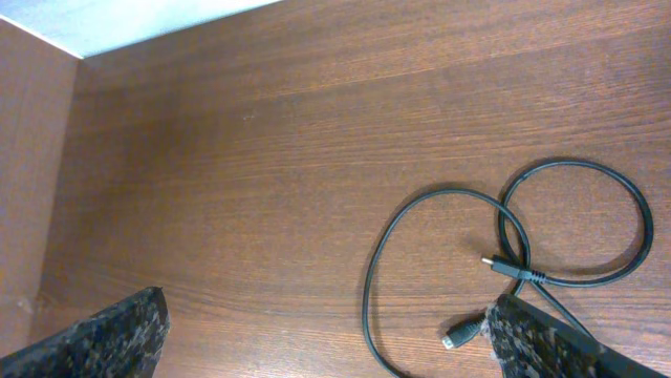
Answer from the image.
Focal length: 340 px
[request] distance left right from fingers to the small connector at (501, 266) (centimeters)? Format: JSON Use signs: + is right.
[reply] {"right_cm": 14.8}
[request] How far must the end effector move forward until its tips are level with the small connector at (501, 266) (centimeters)? Format: JSON
[reply] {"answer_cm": 17.2}
